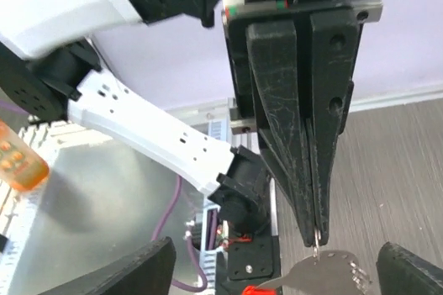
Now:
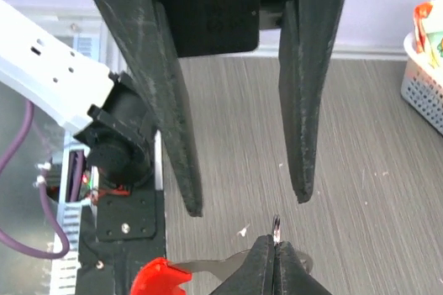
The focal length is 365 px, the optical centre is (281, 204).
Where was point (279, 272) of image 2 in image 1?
on the gripper
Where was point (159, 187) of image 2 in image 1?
[274, 233]
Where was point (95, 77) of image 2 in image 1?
[221, 152]
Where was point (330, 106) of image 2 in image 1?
[428, 145]
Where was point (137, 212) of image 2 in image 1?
[258, 255]
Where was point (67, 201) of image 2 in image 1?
[206, 249]
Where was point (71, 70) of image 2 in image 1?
[204, 150]
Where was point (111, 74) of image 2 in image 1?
[232, 148]
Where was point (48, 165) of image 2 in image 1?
[193, 223]
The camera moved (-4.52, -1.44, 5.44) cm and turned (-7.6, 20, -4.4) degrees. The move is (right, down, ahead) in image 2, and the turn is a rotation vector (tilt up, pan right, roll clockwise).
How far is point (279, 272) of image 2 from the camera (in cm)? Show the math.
Same point in image 1: it moves with the camera, so can't triangulate
Depth ≈ 10.6 cm
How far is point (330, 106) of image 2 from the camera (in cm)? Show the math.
Same point in image 1: (428, 145)
Lens distortion: small
Corrected for the turn = (428, 145) rotated by (7.6, -20, 4.4) degrees = (301, 106)
Parallax in x = 301 − 330 = -29 px
Pixels from centre = 301 − 281 = 20 px
Depth = (focal length × move right − pixels from centre × move ahead) ÷ parallax = (365 × (-4.52) − 20 × 5.44) ÷ (-29) = (-1649.8 − 108.8) ÷ (-29) = -1758.6 ÷ (-29) = 60.6 cm
